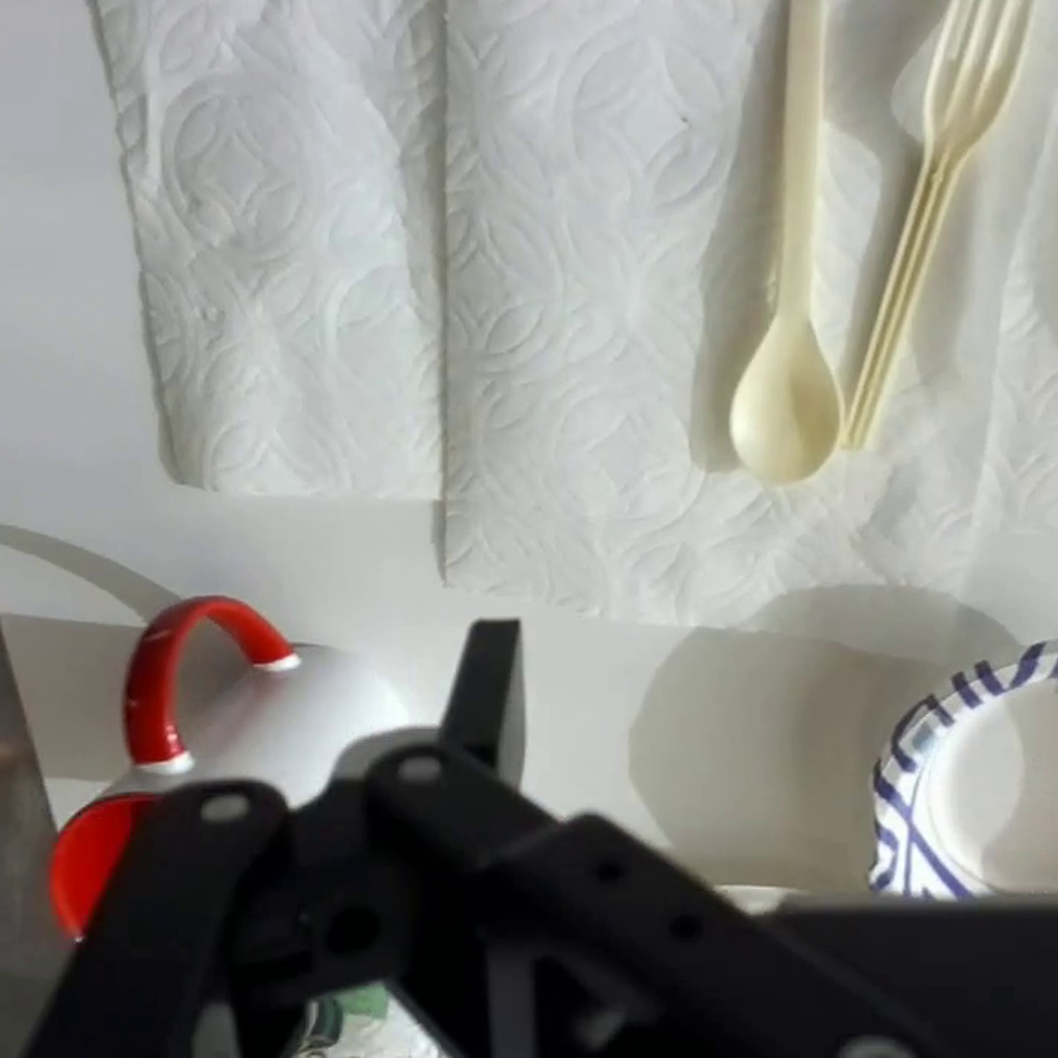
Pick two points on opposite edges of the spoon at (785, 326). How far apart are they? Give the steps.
Actual size ≈ 12.3 cm
Endpoints: (785, 87), (785, 481)
Apparent size = 481 - 87 = 394 px
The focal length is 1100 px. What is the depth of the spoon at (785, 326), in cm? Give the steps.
Depth = focal length * actual size / apparent size = 1100 * 12.3 / 394 = 34.3 cm
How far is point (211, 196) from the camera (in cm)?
36.8
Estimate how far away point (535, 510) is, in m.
0.389
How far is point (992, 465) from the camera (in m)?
0.355
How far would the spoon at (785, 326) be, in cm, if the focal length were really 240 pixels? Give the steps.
Depth = focal length * actual size / apparent size = 240 * 12.3 / 394 = 7.5 cm
